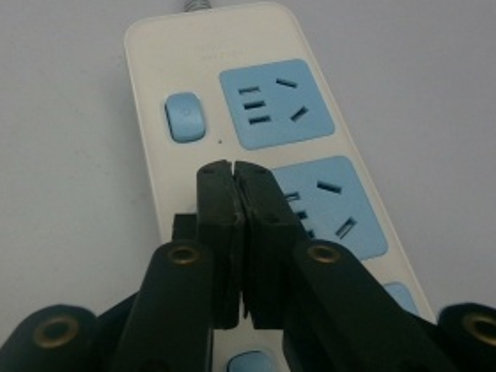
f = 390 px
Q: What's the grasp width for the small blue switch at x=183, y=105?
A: 1.1 centimeters.
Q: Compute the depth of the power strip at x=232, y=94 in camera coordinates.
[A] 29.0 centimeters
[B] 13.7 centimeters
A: [B] 13.7 centimeters
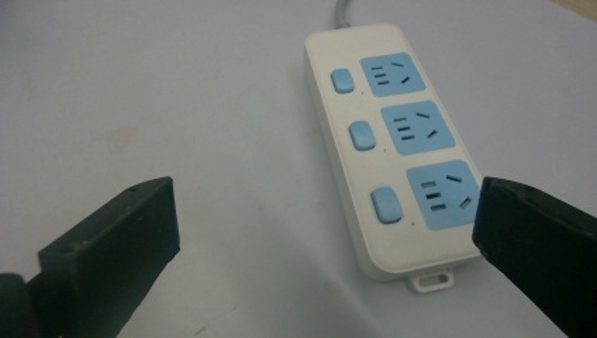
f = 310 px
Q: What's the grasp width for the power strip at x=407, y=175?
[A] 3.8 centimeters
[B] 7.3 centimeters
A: [B] 7.3 centimeters
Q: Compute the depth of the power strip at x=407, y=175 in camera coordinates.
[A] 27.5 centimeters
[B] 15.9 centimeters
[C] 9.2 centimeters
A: [B] 15.9 centimeters
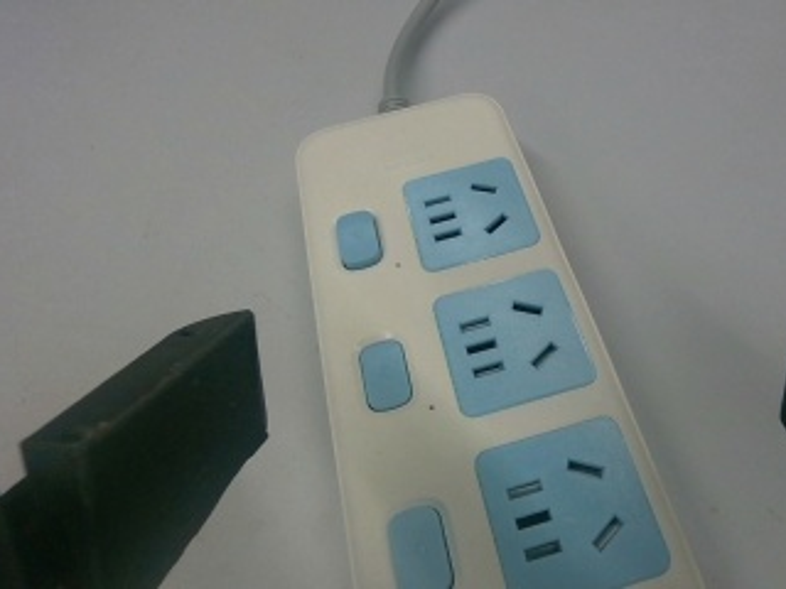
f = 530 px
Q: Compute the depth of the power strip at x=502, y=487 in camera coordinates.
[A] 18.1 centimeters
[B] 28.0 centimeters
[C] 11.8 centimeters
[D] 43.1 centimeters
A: [C] 11.8 centimeters
